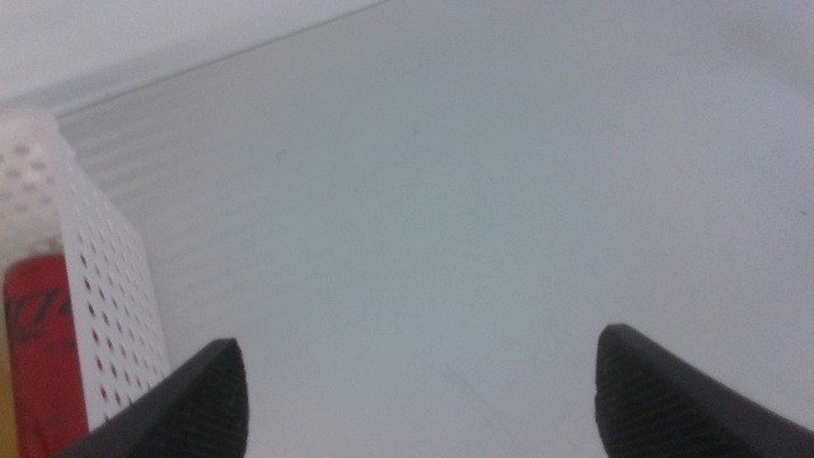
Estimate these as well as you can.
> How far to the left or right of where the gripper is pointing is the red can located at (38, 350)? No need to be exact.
left: 9 inches
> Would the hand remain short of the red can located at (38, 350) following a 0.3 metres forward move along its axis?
no
